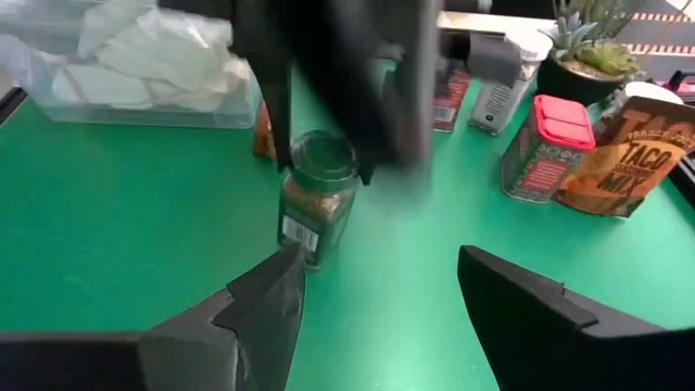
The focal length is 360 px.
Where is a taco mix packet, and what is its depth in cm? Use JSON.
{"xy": [632, 152], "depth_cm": 29.6}
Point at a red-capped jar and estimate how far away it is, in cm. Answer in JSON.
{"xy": [548, 137], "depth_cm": 30.2}
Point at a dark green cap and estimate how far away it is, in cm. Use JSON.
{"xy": [325, 159], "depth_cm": 22.2}
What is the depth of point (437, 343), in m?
0.265
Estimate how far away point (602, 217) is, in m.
0.355
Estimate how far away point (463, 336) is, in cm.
27.0
